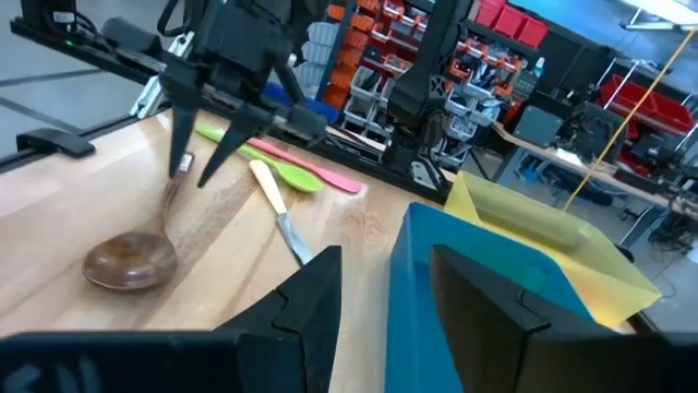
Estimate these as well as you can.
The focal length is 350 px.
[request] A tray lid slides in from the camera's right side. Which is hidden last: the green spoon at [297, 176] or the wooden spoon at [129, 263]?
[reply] the wooden spoon
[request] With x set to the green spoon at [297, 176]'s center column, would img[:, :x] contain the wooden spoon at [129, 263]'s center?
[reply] yes
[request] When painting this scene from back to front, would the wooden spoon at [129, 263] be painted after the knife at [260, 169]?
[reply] yes
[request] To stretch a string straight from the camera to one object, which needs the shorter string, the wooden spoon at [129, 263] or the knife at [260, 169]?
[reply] the wooden spoon
